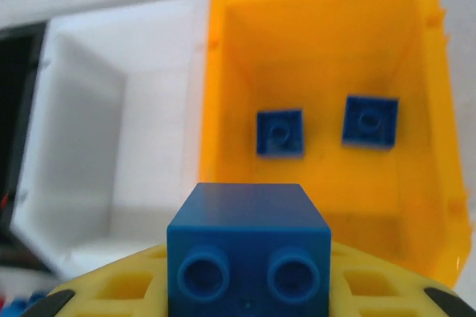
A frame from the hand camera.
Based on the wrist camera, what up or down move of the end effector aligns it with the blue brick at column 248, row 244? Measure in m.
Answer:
Up 0.028 m
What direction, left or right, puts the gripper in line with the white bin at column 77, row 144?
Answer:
Left
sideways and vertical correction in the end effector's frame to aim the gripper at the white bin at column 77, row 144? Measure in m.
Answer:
Left 0.120 m / down 0.031 m
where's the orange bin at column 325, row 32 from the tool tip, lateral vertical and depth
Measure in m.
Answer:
Right 0.052 m / up 0.044 m / forward 0.144 m
